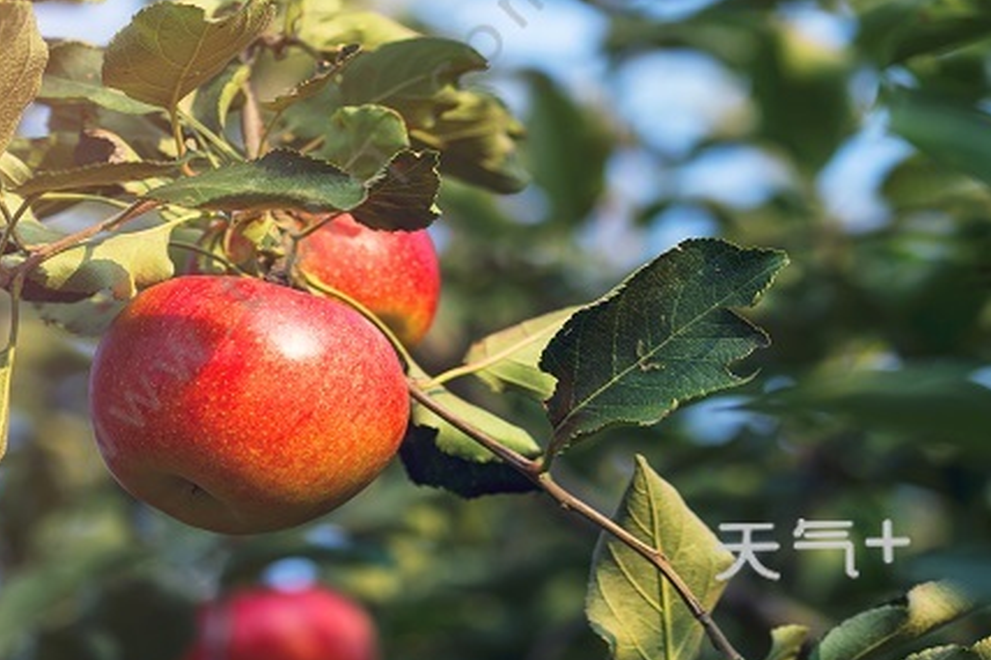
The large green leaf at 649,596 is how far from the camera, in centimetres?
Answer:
62.3 centimetres.
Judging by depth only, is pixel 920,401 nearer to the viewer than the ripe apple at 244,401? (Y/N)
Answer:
N.
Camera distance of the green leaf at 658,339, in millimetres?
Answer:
583 millimetres.
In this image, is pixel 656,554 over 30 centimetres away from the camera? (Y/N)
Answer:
Y.
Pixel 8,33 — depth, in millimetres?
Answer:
545 millimetres.
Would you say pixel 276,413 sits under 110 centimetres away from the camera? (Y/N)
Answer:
Y.
